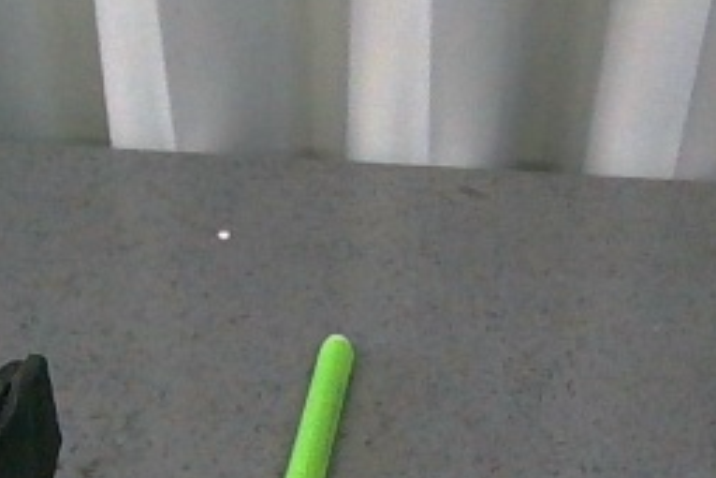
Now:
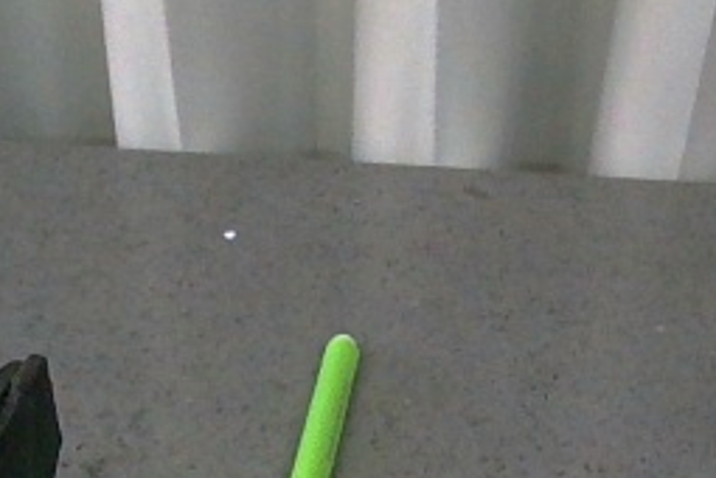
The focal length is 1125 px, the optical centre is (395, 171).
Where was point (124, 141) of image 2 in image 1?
[119, 142]
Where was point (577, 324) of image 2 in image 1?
[572, 323]
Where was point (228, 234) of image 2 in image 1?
[223, 235]
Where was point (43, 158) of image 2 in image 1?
[37, 159]
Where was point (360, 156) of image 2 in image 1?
[356, 155]
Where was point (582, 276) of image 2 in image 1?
[577, 275]
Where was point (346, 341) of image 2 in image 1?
[341, 341]
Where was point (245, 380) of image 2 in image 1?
[240, 381]
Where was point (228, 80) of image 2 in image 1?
[223, 79]
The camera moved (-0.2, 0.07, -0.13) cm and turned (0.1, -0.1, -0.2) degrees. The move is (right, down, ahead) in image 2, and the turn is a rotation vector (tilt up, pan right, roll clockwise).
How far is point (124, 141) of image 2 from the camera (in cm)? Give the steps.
Match in image 1: (119, 142)
Lens distortion: small
With the camera's turn undone = (119, 142) rotated by (-0.1, 0.1, 0.2) degrees = (121, 143)
Parallax in x = 121 - 124 = -3 px, too small to triangulate
Depth by eye ≈ 68.5 cm
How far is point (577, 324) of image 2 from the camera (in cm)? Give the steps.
Match in image 1: (572, 323)
Lens distortion: small
With the camera's turn undone = (572, 323) rotated by (-0.1, 0.1, 0.2) degrees = (574, 326)
Parallax in x = 574 - 577 = -3 px, too small to triangulate
Depth by eye ≈ 55.1 cm
